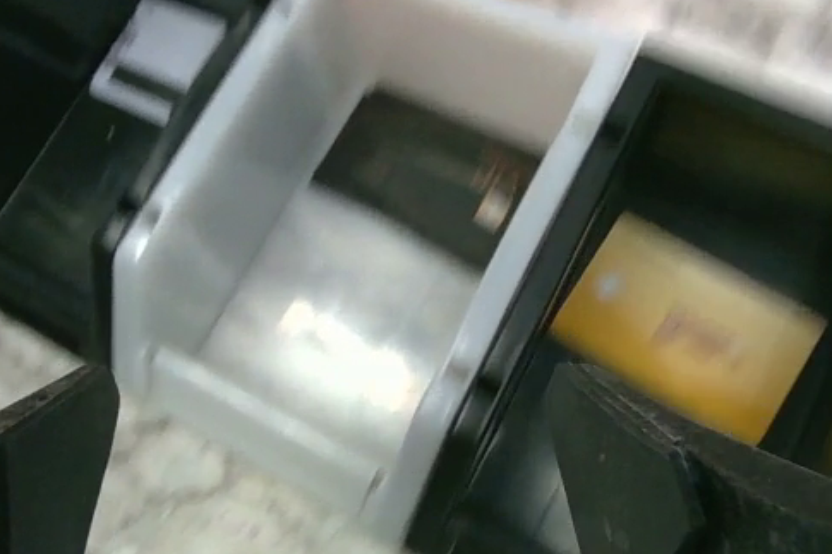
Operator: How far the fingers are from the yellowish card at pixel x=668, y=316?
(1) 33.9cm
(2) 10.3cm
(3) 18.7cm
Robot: (3)
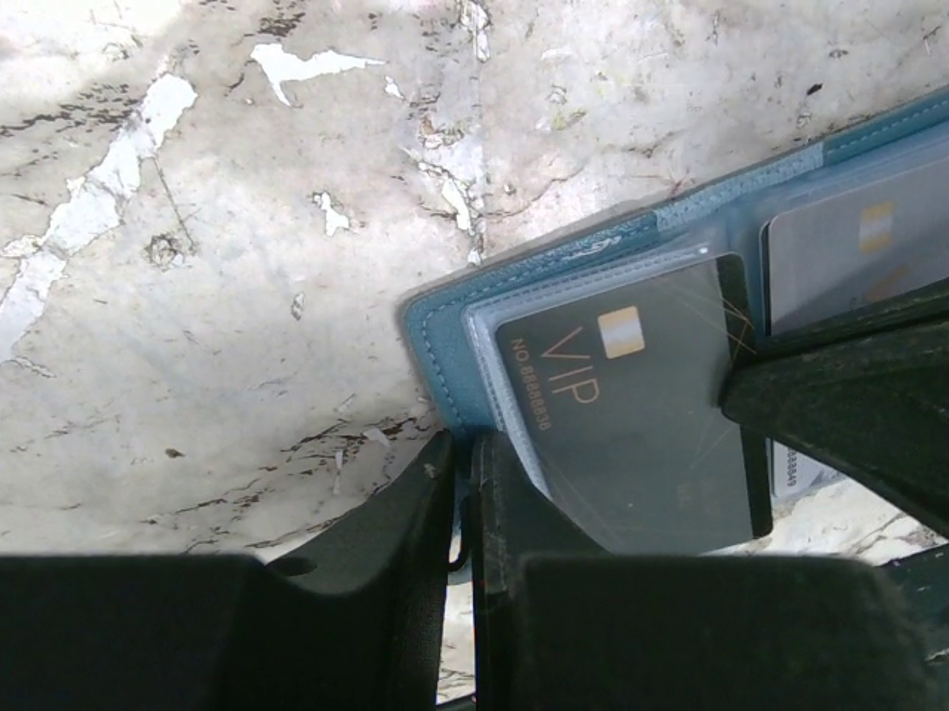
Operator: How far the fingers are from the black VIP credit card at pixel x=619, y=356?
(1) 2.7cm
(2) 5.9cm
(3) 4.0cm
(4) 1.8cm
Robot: (3)
